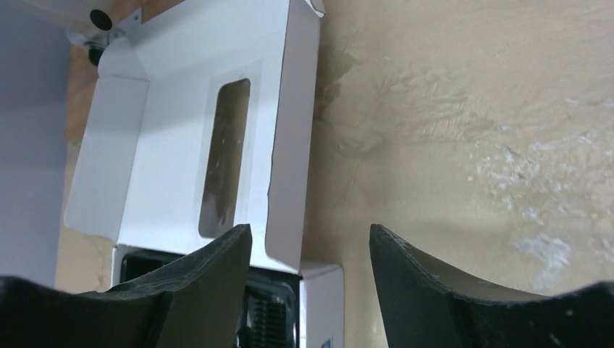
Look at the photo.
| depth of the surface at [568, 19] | 0.199 m. |
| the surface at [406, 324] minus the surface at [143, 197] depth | -0.258 m. |
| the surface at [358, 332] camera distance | 0.258 m. |
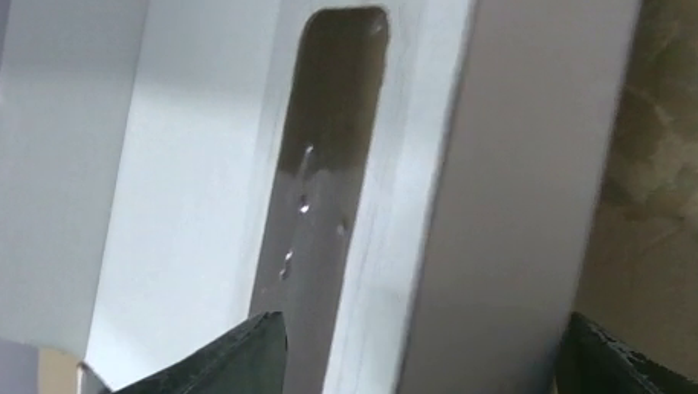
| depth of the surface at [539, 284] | 0.130 m. |
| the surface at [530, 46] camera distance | 0.122 m. |
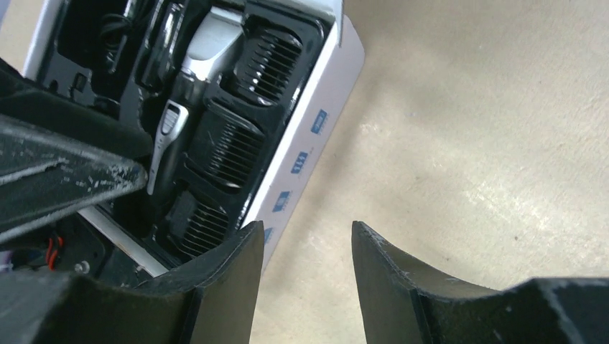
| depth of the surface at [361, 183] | 0.226 m. |
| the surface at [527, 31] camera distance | 0.190 m. |
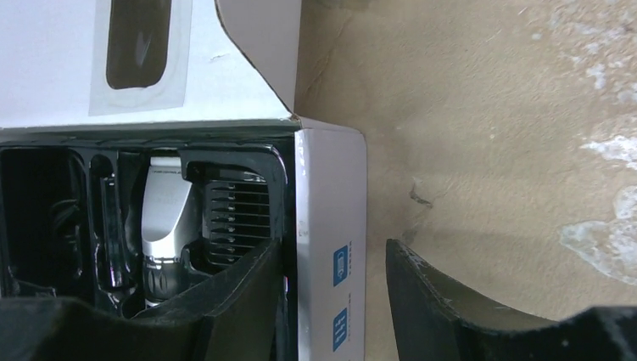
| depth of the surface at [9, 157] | 0.184 m. |
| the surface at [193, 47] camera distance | 0.139 m. |
